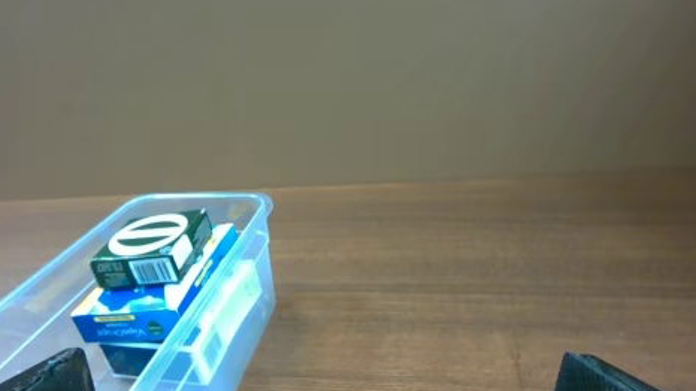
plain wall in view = Yes
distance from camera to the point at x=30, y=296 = 30.2 cm
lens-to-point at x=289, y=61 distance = 57.1 cm
